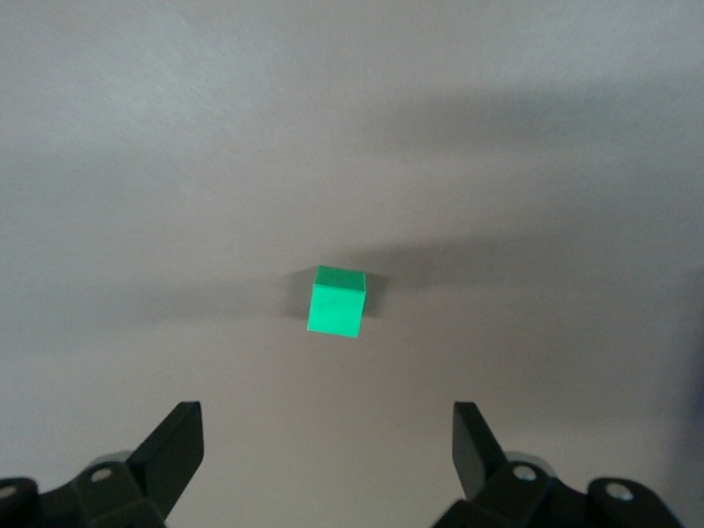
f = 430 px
Quick check: how far is the spot at pixel (x=586, y=407) from the spot at pixel (x=597, y=86)? Measure in meters.
Answer: 0.217
Check whether the distance from the camera to the spot at pixel (x=360, y=231) exceeds 0.1 m.
Answer: Yes.
Distance of the spot at pixel (x=609, y=377) from the lens? Measure in meters.
Answer: 0.298
How far into the scene is the spot at pixel (x=32, y=353), counting from the camera? Measure in meters.
Answer: 0.303
From where this photo was taken, how far away is the spot at pixel (x=597, y=86)? Measure in meters.
Answer: 0.236
Work out how far the spot at pixel (x=661, y=428) is from the camera's viewpoint. Measure in meters.
Answer: 0.310
